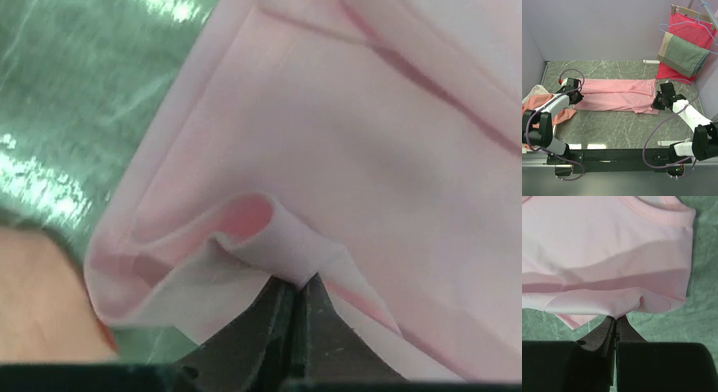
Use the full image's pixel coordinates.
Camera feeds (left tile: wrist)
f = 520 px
From the camera, how far is the pink t-shirt near 456,146? A rough figure will do. Reply in plain English.
The pink t-shirt near 456,146 lies at roughly 20 cm from the camera.
How far from the camera would you say the spot at 468,21 is? A rough figure will do. Reply in plain English.
The distance from the camera to the spot at 468,21 is 19 cm.
distance from camera to the spot at 115,14? A rough figure will do. Reply in plain English.
In camera coordinates, the spot at 115,14 has a depth of 17 cm.
